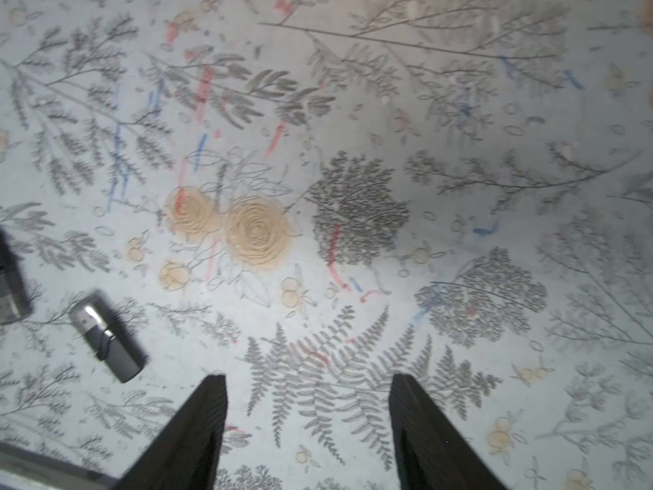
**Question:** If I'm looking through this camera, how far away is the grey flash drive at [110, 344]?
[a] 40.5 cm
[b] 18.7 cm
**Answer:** b

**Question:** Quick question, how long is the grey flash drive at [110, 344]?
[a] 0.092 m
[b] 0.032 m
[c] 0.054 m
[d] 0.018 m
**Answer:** c

